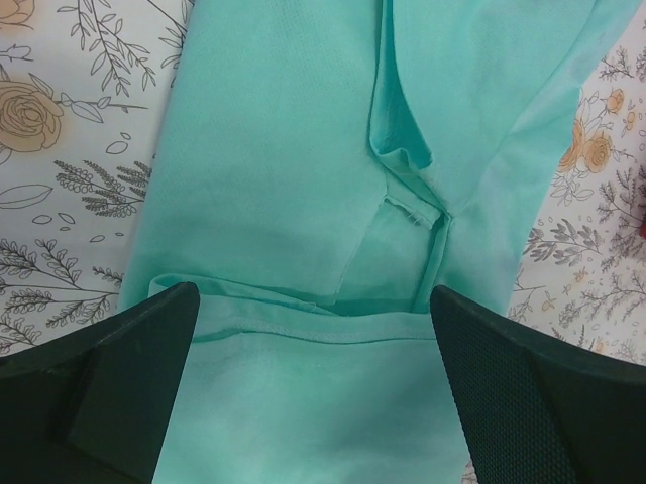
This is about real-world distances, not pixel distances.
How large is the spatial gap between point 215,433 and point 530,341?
16.0cm

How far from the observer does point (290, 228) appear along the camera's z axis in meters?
0.193

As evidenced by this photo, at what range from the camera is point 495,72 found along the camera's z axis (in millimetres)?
220

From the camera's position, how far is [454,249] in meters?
0.240

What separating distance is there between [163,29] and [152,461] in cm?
16.0

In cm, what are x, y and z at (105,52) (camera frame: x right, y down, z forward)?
(-8.3, -7.7, 15.5)

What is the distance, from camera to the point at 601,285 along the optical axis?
0.343 meters

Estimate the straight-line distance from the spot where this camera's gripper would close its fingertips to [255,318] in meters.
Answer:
0.050

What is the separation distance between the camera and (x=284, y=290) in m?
0.200

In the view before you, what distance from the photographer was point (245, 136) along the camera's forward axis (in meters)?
0.178

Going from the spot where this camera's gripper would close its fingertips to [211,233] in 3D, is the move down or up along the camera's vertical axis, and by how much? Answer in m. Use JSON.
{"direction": "up", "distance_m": 0.024}

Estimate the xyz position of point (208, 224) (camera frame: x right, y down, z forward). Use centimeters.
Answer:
(-4.8, -1.0, 18.0)

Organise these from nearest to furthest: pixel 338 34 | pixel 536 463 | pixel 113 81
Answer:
pixel 536 463 → pixel 113 81 → pixel 338 34

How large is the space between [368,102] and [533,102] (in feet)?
0.366

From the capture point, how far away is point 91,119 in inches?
6.27

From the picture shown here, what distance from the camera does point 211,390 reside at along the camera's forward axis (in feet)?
0.618

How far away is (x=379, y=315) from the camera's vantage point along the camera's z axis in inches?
8.28

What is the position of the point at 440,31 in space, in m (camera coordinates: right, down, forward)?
(0.065, -0.111, 0.203)

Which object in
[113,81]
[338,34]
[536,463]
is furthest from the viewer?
[338,34]

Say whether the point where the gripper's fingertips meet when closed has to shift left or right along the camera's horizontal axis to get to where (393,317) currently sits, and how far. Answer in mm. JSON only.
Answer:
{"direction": "right", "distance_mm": 43}

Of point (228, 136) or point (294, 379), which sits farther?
point (294, 379)

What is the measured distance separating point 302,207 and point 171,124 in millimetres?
69

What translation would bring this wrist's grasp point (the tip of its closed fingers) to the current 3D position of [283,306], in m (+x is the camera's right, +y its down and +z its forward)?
(-0.014, 0.012, 0.045)

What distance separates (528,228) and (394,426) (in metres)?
0.158

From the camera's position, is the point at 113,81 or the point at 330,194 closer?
the point at 113,81

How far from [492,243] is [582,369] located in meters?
0.187
